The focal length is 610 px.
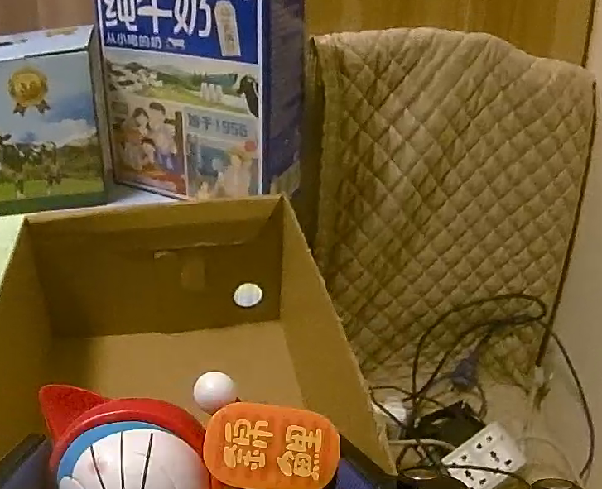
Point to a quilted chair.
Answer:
(452, 173)

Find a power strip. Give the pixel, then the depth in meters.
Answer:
(485, 446), 0.745 meters

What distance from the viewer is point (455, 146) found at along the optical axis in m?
0.792

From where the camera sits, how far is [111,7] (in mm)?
643

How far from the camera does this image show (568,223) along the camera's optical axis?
0.866m

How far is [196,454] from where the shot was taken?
0.121m

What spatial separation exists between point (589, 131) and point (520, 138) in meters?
0.117

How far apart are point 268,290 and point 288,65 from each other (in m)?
0.259

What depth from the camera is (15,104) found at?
2.058 ft

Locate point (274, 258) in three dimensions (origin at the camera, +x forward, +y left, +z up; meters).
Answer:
(0.523, 0.022, -0.012)

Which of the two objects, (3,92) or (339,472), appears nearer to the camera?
(339,472)

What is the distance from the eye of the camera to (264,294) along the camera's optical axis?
1.785ft

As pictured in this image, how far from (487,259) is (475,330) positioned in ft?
0.385

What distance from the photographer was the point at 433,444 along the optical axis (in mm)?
789

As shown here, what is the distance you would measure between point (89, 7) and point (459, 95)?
3.474 ft

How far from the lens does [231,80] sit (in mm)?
631

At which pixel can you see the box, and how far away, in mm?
(320, 289), 398 mm

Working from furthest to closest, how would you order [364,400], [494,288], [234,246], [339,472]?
[494,288], [234,246], [364,400], [339,472]

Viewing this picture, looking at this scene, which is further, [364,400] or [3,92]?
[3,92]

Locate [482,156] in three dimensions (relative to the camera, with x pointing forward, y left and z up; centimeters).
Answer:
(80.3, -24.4, 11.8)
